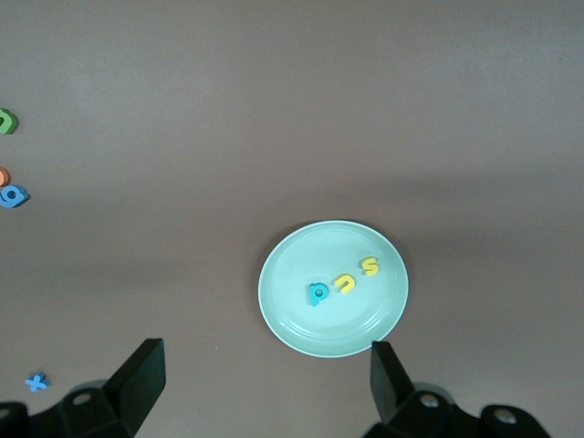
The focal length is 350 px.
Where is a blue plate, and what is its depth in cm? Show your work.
Pixel: (339, 328)
Opposite edges: (258, 289), (407, 289)
Span in the image = 407 - 258 = 149 px
Actual span: about 19.7 cm
Distance from the camera = focal length * actual span / span in the image = 350 * 19.7 / 149 = 46.3 cm
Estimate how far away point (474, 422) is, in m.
0.102
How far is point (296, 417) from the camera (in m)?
0.547
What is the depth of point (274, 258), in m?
0.460
